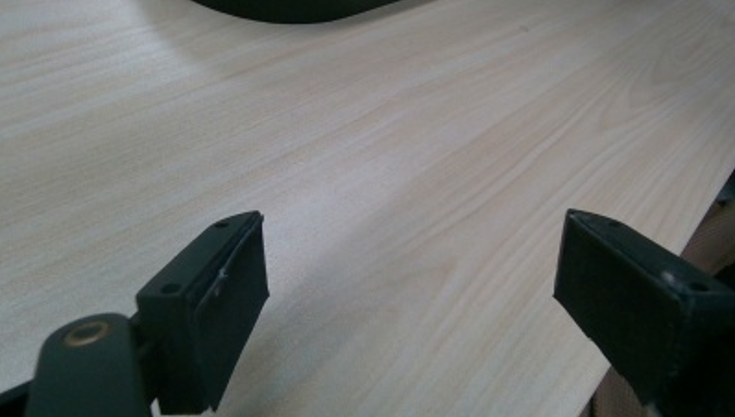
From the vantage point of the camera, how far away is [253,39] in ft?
0.616

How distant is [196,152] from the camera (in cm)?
15.3

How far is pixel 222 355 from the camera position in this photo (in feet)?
0.249

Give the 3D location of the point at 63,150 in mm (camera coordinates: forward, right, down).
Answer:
(140, -106, -20)

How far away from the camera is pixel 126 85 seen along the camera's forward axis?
0.159 m

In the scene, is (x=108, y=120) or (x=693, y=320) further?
(x=108, y=120)

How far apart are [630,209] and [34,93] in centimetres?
26.5

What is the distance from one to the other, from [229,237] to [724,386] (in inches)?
3.50

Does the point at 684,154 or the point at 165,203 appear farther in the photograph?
the point at 684,154

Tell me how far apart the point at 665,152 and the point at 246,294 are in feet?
0.834

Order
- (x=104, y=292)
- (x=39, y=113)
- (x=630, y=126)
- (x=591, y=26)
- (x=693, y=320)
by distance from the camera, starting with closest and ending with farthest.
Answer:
(x=693, y=320) → (x=104, y=292) → (x=39, y=113) → (x=630, y=126) → (x=591, y=26)

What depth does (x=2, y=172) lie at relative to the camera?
0.132m

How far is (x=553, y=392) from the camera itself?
145mm

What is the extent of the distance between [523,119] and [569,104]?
0.130 feet

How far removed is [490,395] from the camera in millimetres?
139

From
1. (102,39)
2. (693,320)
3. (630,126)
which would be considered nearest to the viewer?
(693,320)

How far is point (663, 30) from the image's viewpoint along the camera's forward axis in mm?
309

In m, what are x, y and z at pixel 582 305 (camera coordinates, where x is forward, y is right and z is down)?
(0.086, 0.047, 0.021)

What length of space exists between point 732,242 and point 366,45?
304 millimetres

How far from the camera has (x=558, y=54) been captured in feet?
0.823

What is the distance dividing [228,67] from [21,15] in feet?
0.261

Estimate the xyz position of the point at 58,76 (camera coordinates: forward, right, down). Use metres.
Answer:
(0.153, -0.117, -0.050)

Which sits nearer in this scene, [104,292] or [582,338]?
[104,292]
